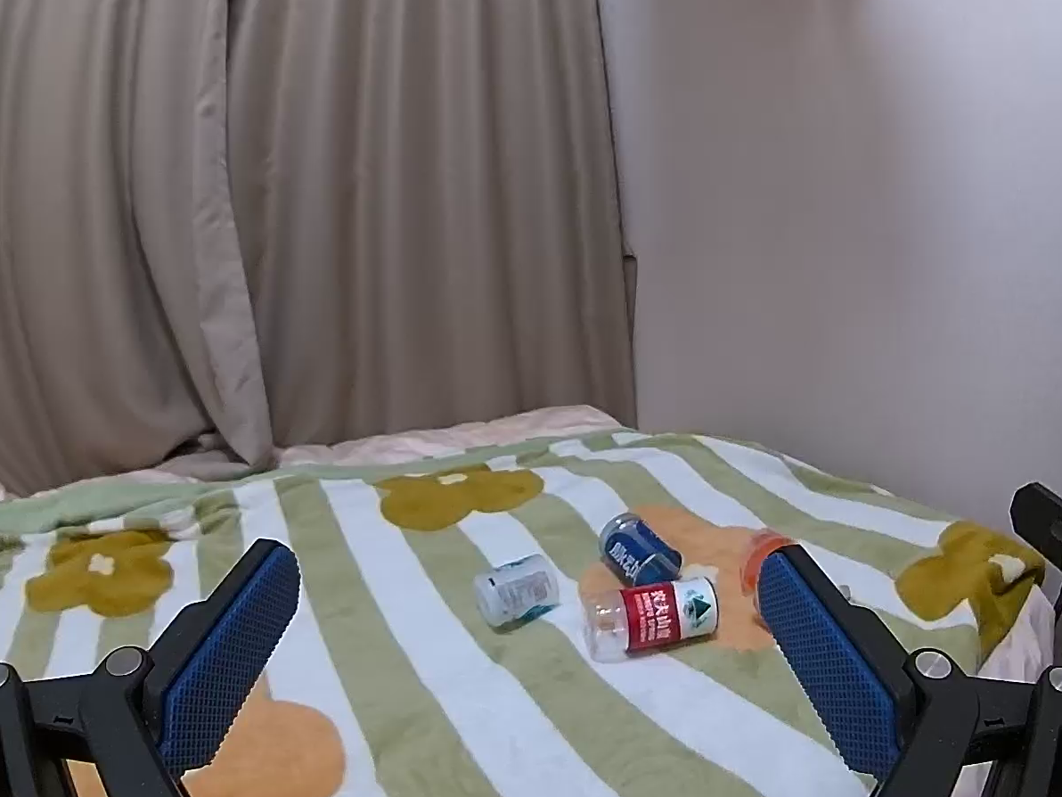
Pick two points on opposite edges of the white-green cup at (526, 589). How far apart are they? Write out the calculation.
Real span ≈ 9.0 cm
Opposite edges: (479, 608), (559, 576)
Span in the image = sqrt((559 - 479)^2 + (608 - 576)^2) = 86 px
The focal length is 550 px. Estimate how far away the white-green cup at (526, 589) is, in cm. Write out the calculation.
Depth = focal length * real span / span in the image = 550 * 9.0 / 86 = 57.6 cm
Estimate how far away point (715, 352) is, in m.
1.17
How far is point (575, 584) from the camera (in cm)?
59.6
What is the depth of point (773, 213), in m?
0.97
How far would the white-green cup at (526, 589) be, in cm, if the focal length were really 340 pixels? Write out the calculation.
Depth = focal length * real span / span in the image = 340 * 9.0 / 86 = 35.6 cm
